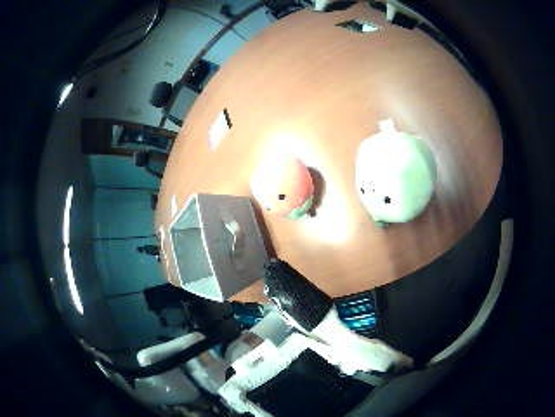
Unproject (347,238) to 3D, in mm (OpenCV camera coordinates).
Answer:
(142, 66, 233)

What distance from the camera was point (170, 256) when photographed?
110.1cm

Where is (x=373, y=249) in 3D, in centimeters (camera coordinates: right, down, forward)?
(18.6, 8.4, 20.3)

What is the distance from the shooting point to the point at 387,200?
126mm

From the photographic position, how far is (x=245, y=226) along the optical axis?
1.059 ft

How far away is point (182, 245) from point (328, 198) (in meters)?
0.54

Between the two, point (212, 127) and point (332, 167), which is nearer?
point (332, 167)

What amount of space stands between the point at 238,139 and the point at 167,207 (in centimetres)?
123.5

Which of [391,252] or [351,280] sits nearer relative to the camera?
[391,252]

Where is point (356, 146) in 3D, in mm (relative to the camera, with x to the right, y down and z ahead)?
(161, -117, 221)

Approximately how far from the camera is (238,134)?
16.77 inches

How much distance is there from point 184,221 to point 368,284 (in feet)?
1.78

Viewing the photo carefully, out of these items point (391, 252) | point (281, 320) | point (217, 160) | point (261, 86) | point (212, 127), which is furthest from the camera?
point (212, 127)

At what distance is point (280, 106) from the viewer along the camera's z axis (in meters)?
0.32

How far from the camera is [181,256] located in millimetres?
416

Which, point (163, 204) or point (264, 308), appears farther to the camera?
point (163, 204)

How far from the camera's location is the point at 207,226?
0.24 metres

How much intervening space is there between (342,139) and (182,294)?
468.5 cm

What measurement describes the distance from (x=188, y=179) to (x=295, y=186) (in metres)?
0.78

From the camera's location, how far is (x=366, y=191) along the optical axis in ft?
0.50

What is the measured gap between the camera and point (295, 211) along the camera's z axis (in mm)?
226

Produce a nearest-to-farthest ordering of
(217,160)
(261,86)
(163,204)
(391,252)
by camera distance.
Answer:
(391,252) < (261,86) < (217,160) < (163,204)

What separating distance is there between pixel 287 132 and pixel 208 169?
1.339 feet
